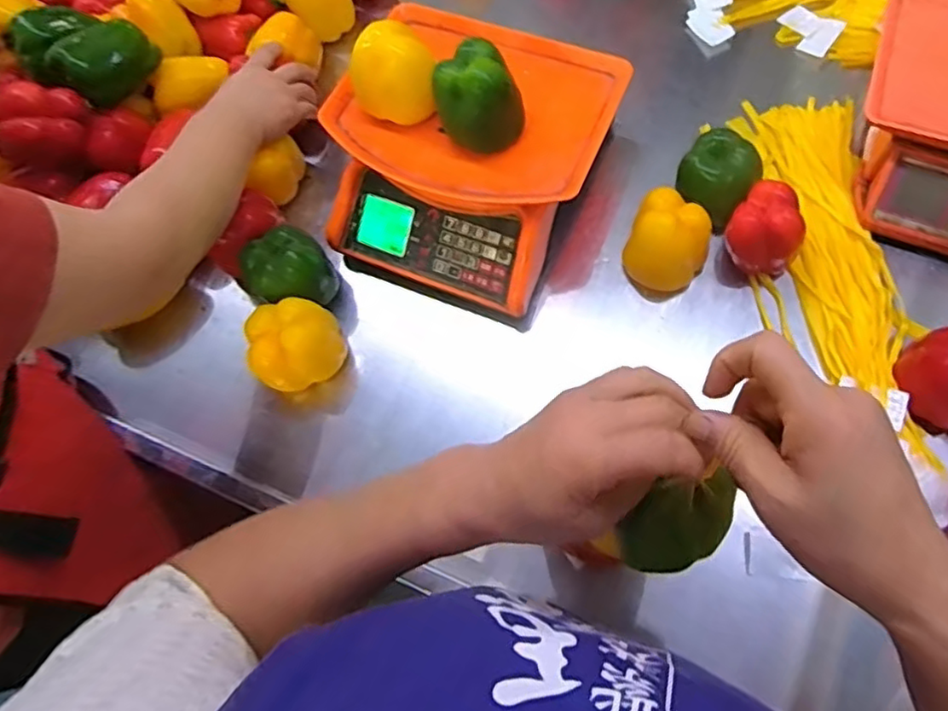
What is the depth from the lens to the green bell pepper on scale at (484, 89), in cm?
59.7
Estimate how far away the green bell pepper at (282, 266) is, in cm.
65.4
